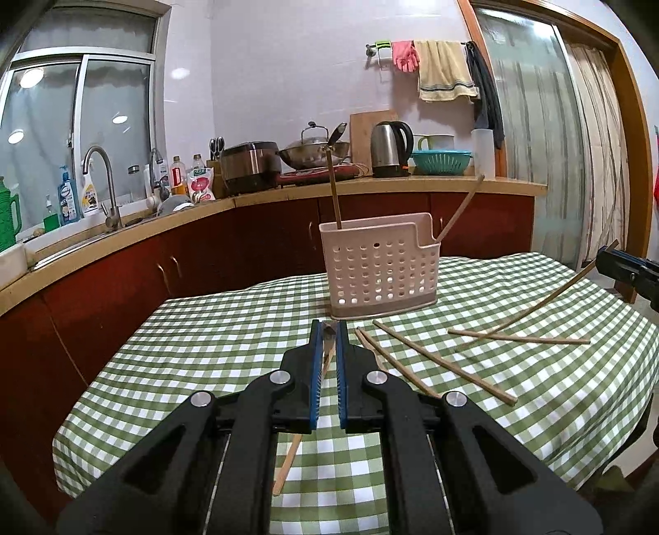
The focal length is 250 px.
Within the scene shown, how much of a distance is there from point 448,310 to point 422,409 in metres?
0.36

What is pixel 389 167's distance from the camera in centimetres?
89.4

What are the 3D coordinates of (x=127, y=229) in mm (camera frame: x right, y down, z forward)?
(-548, -101, 521)

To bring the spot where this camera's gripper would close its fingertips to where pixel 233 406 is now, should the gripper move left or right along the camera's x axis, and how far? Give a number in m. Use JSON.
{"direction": "left", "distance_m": 0.029}

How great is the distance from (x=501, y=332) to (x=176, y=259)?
0.82 meters

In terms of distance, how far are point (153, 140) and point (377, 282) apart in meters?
1.55

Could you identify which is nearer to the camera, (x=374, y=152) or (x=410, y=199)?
(x=410, y=199)

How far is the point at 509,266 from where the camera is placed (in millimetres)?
493

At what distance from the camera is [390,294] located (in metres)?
0.39

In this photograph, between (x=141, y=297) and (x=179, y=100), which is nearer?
(x=141, y=297)

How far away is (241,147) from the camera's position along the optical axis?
965 millimetres

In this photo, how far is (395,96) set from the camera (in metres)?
1.07

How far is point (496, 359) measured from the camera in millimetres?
254

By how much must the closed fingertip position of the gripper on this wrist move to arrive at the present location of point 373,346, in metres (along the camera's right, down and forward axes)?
(0.060, 0.073, 0.196)

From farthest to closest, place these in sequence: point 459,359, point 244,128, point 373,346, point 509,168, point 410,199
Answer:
point 244,128, point 509,168, point 410,199, point 373,346, point 459,359

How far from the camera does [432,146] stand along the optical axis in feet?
3.14

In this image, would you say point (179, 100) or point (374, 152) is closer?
point (374, 152)

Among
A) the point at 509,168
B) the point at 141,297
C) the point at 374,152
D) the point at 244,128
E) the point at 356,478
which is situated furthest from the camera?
the point at 244,128

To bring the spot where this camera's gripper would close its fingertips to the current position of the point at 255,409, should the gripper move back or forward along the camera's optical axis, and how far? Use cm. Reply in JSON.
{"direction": "back", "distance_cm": 7.1}

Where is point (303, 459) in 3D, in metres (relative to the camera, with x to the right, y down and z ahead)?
(-0.024, 0.173, 0.179)

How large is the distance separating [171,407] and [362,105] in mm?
1416

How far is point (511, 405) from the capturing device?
0.603 feet

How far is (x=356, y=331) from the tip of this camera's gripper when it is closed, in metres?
0.24

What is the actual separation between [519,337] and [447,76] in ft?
3.99

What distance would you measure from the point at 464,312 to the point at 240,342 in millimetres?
360

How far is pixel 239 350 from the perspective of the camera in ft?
1.13

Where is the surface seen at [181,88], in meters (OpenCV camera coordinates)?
(-0.930, -1.115, 1.095)
